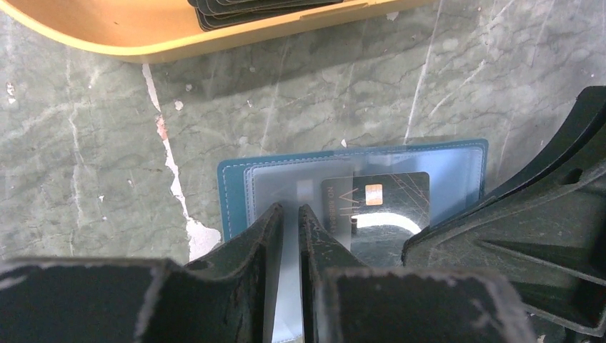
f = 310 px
the dark credit card at (x=386, y=204) distance to camera	16.7 centimetres
the surface at (x=236, y=208) range from camera	14.9 centimetres
the surface at (x=290, y=143) observed depth	15.3 centimetres
the orange oval tray at (x=143, y=36) distance from lens	12.1 centimetres
3D distance between the orange oval tray at (x=143, y=36) and the surface at (x=349, y=152)	10.6 centimetres
the surface at (x=349, y=152) depth	16.3 centimetres
camera-to-surface at (x=319, y=158) distance	15.7 centimetres
distance camera to the surface at (x=199, y=84)	13.4 centimetres
